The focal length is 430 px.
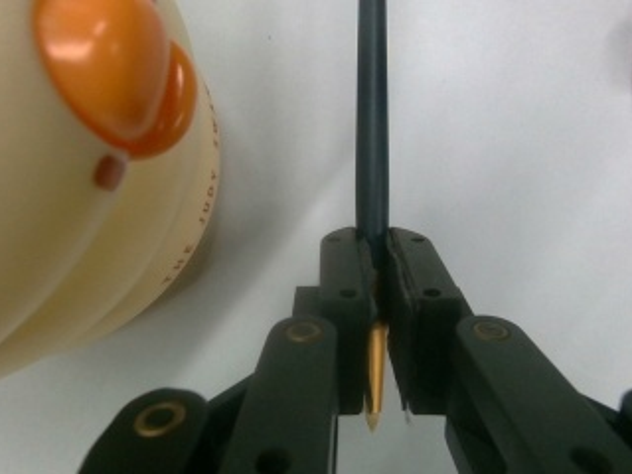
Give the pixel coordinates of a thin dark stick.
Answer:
(372,127)

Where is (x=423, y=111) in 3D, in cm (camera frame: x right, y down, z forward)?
(3.6, -4.2, 14.1)

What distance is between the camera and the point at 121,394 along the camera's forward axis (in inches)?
4.96

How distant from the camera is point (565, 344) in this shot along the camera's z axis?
0.14 metres

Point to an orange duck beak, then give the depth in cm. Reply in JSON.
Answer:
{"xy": [111, 68], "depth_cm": 4.3}

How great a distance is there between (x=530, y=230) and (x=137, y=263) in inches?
4.82

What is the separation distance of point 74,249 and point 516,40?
15.4 centimetres

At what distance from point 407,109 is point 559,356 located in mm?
98

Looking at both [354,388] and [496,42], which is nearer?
[354,388]

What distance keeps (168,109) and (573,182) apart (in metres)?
0.14

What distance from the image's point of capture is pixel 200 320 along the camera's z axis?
13.0cm

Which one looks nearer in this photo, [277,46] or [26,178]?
[26,178]

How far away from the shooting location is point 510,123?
14.4 cm

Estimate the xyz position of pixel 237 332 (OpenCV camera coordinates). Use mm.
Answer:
(-23, 29, 130)

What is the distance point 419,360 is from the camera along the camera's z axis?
71 millimetres

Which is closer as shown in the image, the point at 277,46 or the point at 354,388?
the point at 354,388

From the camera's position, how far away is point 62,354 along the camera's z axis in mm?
125

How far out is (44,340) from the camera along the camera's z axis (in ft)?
0.24

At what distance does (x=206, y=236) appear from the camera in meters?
0.13
